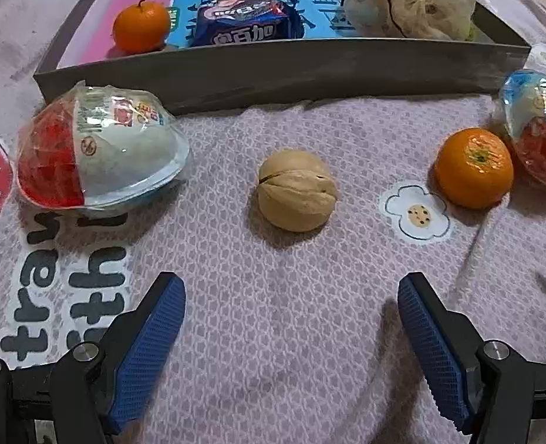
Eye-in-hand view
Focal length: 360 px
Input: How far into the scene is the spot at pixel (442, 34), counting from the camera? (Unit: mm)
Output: 177 mm from the camera.
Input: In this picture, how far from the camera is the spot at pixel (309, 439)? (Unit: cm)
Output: About 10.2 cm.
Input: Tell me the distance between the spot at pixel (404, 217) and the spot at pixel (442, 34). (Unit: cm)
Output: Around 11.8 cm.
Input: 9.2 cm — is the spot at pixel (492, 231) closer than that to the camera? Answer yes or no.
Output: no
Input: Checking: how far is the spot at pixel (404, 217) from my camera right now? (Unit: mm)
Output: 152 mm, roughly.
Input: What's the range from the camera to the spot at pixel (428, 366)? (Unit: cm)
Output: It's 8.7 cm away.
